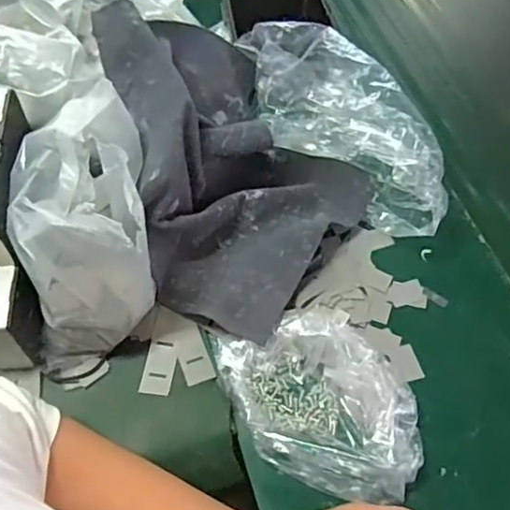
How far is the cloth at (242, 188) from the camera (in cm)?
52.0
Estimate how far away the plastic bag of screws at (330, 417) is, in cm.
45.1
